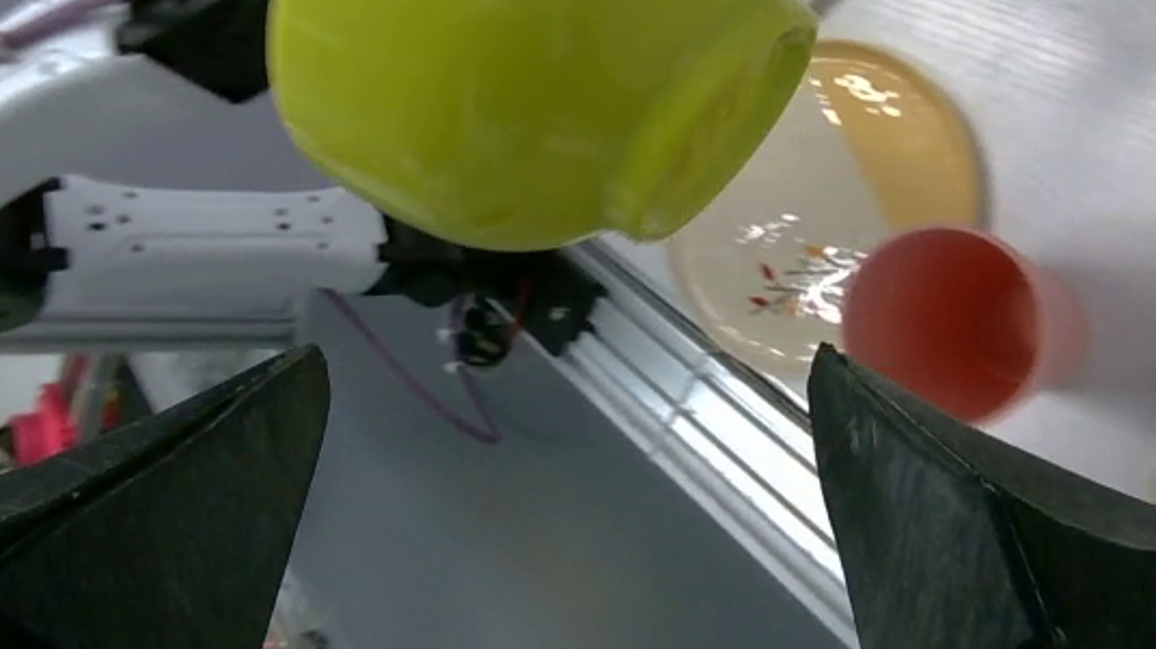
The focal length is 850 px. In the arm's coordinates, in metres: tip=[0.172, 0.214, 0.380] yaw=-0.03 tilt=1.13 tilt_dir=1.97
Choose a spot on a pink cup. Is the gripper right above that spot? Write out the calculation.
Pink cup: at (950, 311)
Where the gripper would land: (1073, 345)
Gap right in the picture ≈ -0.048 m
Gap up in the picture ≈ 0.018 m
Picture right, in the arm's axes = (cos(yaw), sin(yaw)) = (cos(-0.03), sin(-0.03)) = (1.000, -0.030)
Picture up, in the arm's axes = (-sin(yaw), cos(yaw)) = (0.030, 1.000)
Move = gap right × picture right + gap up × picture up = -0.048 × (1.000, -0.030) + 0.018 × (0.030, 1.000) = (-0.047, 0.019) m
Goal = tip + move = (0.172, 0.214) + (-0.047, 0.019) = (0.125, 0.233) m
Distance to move = √((-0.047)² + 0.019²) = 0.051 m
Lined up (within 0.02 m)? 0.051 ≥ 0.02, so no
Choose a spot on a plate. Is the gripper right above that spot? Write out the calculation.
Plate: at (868, 156)
Where the gripper would land: (1073, 345)
Gap right in the picture ≈ -0.109 m
Gap up in the picture ≈ 0.112 m
Picture right, in the arm's axes = (cos(yaw), sin(yaw)) = (cos(-0.03), sin(-0.03)) = (1.000, -0.030)
Picture up, in the arm's axes = (-sin(yaw), cos(yaw)) = (0.030, 1.000)
Move = gap right × picture right + gap up × picture up = -0.109 × (1.000, -0.030) + 0.112 × (0.030, 1.000) = (-0.106, 0.115) m
Goal = tip + move = (0.172, 0.214) + (-0.106, 0.115) = (0.066, 0.329) m
Distance to move = √((-0.106)² + 0.115²) = 0.156 m
Lined up (within 0.02 m)? 0.156 ≥ 0.02, so no
